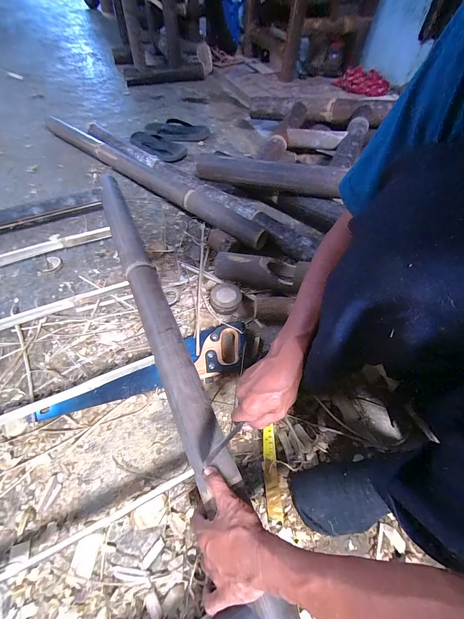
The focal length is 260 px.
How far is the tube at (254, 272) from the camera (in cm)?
69.6
